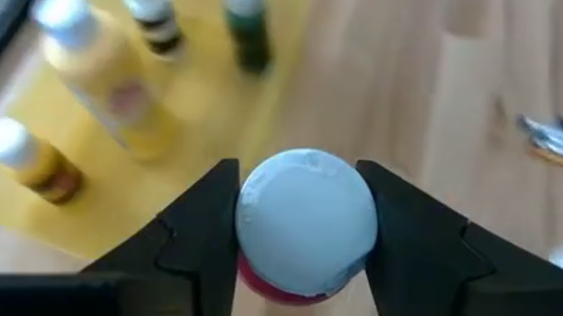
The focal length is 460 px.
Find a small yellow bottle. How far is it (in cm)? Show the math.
Location: (44, 170)
Endpoints: (15, 177), (44, 141)
Size in pixels = sqrt((44 - 15)^2 + (177 - 141)^2) = 46 px
True size: about 3.0 cm
Distance from the camera = focal length * true size / size in pixels = 460 * 3.0 / 46 = 30.0 cm
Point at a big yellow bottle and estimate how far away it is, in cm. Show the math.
Location: (88, 48)
Endpoints: (76, 96), (134, 47)
Size in pixels = sqrt((134 - 76)^2 + (96 - 47)^2) = 76 px
True size: about 4.6 cm
Distance from the camera = focal length * true size / size in pixels = 460 * 4.6 / 76 = 27.8 cm
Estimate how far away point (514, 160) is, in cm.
35.0
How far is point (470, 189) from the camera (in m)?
0.343
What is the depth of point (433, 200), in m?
0.082
